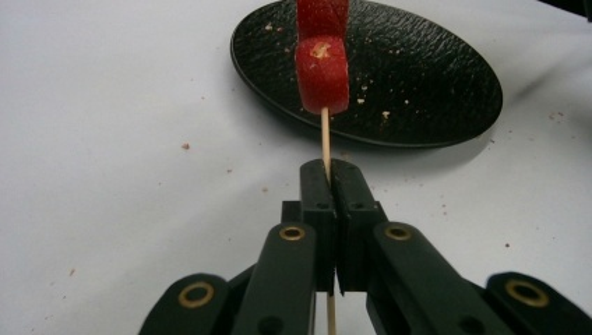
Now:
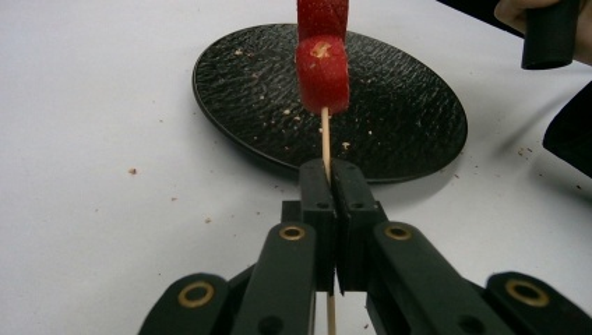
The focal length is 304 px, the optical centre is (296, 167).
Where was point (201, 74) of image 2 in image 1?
[238, 50]
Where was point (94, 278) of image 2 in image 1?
[171, 244]
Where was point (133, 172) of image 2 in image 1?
[186, 147]
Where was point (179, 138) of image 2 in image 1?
[223, 114]
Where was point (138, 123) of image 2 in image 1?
[182, 101]
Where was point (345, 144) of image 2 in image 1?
[385, 113]
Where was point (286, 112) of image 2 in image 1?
hidden
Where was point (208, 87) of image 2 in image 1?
[247, 62]
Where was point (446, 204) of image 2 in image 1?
[484, 167]
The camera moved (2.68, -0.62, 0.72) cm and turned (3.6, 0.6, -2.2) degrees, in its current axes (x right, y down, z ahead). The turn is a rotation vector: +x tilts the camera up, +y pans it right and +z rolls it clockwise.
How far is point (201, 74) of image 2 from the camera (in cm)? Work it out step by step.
In image 1: (238, 50)
Lens distortion: small
With the camera's turn undone = (238, 50) rotated by (-3.6, -0.6, 2.2) degrees = (240, 69)
Shift in x = 240 − 201 = 39 px
Pixels from centre = 240 − 296 = -56 px
Depth = (focal length × move right − pixels from centre × move ahead) ÷ shift = (304 × 2.68 − (-56) × 0.72) ÷ 39 = (814.72 − (-40.32)) ÷ 39 = 855.04 ÷ 39 = 21.9 cm
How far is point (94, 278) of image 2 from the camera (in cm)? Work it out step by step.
In image 1: (171, 244)
Lens distortion: small
With the camera's turn undone = (171, 244) rotated by (-3.6, -0.6, 2.2) degrees = (162, 260)
Shift in x = 162 − 94 = 68 px
Pixels from centre = 162 − 296 = -134 px
Depth = (focal length × move right − pixels from centre × move ahead) ÷ shift = (304 × 2.68 − (-134) × 0.72) ÷ 68 = (814.72 − (-96.48)) ÷ 68 = 911.2 ÷ 68 = 13.4 cm
